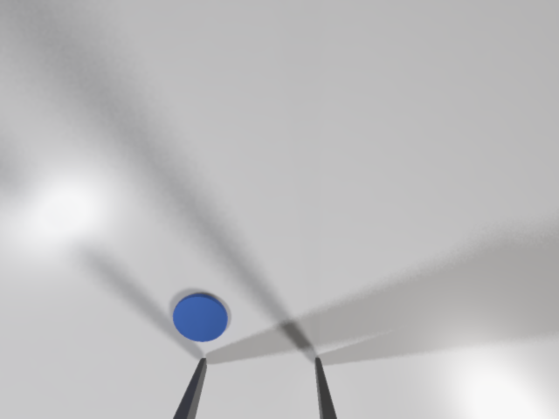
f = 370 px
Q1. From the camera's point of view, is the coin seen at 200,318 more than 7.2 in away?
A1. No.

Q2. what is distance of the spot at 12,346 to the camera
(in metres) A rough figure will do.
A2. Roughly 0.15 m.

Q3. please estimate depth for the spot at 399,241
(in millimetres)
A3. Roughly 133 mm.

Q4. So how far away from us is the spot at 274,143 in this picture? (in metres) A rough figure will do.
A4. Roughly 0.12 m.

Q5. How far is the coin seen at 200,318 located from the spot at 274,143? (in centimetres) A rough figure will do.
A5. Roughly 7 cm.

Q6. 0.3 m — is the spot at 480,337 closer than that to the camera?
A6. Yes.

